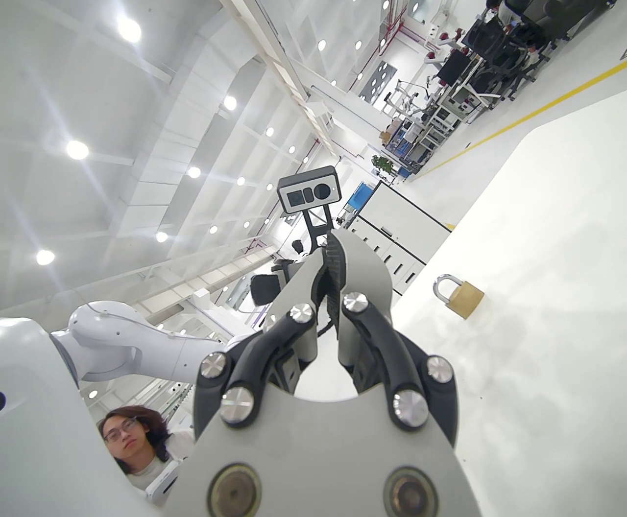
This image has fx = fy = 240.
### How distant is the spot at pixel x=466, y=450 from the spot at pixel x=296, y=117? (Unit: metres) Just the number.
6.10

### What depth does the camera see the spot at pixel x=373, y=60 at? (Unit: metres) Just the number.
5.69

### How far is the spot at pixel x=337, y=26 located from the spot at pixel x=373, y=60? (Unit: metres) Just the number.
1.77

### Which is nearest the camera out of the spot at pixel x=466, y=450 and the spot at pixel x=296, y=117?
spot at pixel x=466, y=450

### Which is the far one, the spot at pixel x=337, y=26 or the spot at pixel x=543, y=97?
spot at pixel x=337, y=26

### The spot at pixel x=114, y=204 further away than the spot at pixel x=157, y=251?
nope

